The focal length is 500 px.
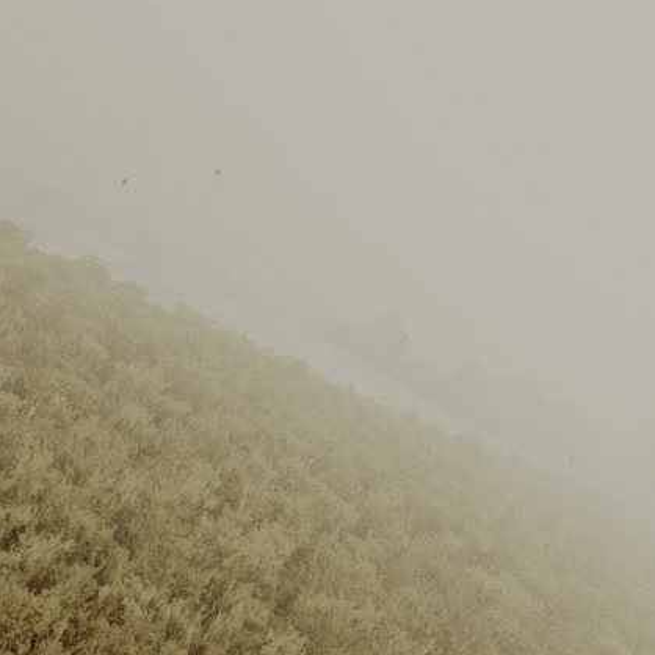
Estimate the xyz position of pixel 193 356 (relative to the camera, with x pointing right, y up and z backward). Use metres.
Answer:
(-2.99, -0.67, -11.15)

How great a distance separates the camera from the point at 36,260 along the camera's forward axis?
431 inches

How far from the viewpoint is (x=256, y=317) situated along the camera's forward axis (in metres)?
23.1

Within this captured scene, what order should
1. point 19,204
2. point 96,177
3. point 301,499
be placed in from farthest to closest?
point 96,177, point 19,204, point 301,499

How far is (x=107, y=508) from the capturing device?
517cm

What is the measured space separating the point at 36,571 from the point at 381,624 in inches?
145

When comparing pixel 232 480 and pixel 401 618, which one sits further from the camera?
pixel 232 480

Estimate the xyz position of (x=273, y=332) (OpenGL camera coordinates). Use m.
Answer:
(-2.36, -0.28, -21.80)

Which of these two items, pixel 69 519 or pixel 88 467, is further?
pixel 88 467

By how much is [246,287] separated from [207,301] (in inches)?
399

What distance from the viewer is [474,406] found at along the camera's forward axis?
28.5 m

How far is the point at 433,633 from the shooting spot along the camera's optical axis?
6.42 m

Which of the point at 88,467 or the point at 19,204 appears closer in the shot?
the point at 88,467

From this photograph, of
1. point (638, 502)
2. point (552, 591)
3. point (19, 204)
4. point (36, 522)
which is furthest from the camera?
point (638, 502)

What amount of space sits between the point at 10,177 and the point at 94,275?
15.7 meters

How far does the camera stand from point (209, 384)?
906cm

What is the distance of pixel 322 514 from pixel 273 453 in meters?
1.28

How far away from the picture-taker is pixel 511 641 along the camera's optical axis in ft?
21.5

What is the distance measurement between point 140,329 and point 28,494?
21.1 ft
